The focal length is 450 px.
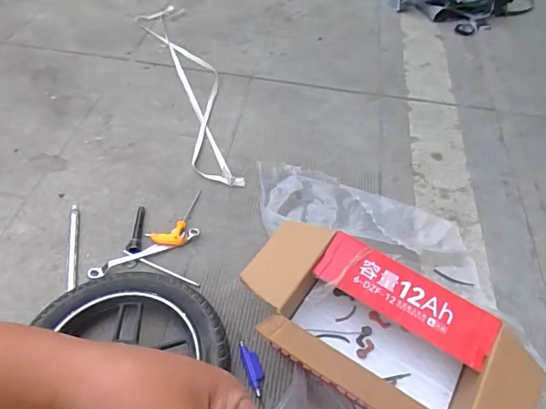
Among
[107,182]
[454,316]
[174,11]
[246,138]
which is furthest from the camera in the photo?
[174,11]

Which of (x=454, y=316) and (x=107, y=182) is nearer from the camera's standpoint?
(x=454, y=316)

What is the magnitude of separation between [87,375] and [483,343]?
2.257 ft

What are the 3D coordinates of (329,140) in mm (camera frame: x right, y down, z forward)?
(157, -178, 1242)

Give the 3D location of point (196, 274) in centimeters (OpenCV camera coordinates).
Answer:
(-15.9, 14.5, 94.2)

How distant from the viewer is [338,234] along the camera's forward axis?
840 mm

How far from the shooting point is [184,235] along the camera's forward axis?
0.989 meters

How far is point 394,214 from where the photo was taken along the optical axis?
3.457 ft

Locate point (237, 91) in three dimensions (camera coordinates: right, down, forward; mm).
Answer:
(-112, -362, 1428)

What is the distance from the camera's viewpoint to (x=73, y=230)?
1005mm

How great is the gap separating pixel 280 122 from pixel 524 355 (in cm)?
81.9

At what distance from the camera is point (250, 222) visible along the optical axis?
104.2cm

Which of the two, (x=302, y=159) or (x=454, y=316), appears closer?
(x=454, y=316)

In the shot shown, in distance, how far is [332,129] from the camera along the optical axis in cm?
127.7

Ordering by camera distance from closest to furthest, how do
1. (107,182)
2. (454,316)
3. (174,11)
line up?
1. (454,316)
2. (107,182)
3. (174,11)

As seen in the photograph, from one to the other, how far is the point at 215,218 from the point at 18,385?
0.839 metres

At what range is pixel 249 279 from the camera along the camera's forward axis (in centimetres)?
78.3

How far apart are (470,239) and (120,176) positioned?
0.862m

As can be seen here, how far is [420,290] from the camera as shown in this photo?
776 millimetres

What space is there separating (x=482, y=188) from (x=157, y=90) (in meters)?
0.982

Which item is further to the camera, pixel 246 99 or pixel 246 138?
pixel 246 99

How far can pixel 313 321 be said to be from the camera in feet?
2.785

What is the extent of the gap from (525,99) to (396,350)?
108.1 centimetres
